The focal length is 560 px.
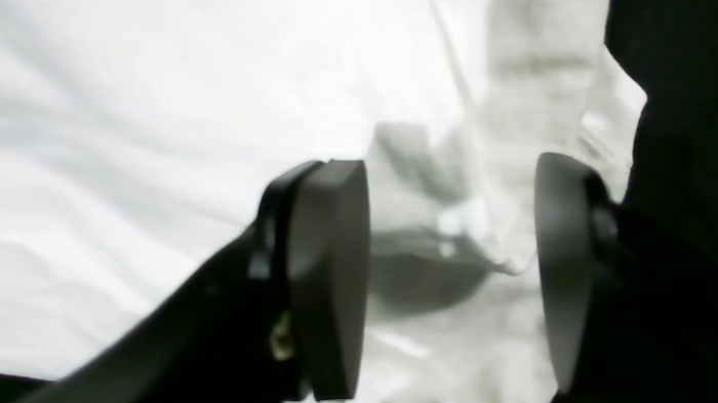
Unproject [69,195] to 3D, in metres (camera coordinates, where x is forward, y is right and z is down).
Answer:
(0.197, -0.092, -0.002)

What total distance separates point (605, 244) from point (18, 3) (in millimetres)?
176

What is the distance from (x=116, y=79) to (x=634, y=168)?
0.167 meters

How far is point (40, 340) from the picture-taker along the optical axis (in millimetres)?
202

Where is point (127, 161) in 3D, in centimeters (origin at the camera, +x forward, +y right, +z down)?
(18.6, -7.0, -1.2)

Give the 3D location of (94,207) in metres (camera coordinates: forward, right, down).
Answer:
(0.196, -0.084, 0.002)

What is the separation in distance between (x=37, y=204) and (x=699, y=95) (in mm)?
224

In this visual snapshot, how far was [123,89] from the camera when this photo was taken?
0.177 meters

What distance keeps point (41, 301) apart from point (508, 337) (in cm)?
15.3

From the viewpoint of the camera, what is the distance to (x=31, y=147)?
0.641ft

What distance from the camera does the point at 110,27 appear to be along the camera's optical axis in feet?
0.573

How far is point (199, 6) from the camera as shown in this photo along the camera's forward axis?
0.571 ft

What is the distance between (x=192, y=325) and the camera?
0.071 metres

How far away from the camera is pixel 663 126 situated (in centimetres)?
18.2

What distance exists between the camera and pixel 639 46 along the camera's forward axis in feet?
0.591

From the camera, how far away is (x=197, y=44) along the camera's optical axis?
17.4cm
